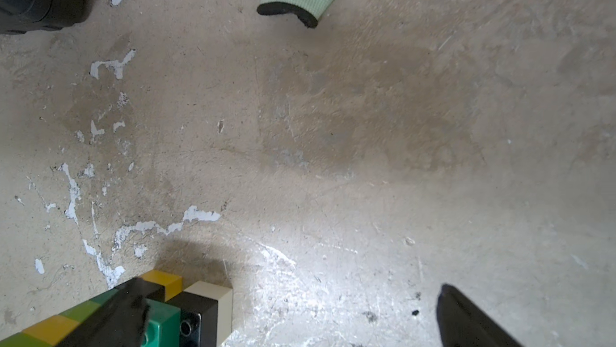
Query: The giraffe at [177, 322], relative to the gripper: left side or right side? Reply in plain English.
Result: To bring the tool in line with the giraffe at [177, 322], nudge it left.
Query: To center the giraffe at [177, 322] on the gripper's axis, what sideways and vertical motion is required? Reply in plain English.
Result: The sideways and vertical offset from the gripper's axis to the giraffe at [177, 322] is 70 mm to the left and 100 mm down.
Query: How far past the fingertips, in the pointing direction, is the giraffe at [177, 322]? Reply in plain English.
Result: The gripper's remaining advance to be level with the giraffe at [177, 322] is 59 mm.
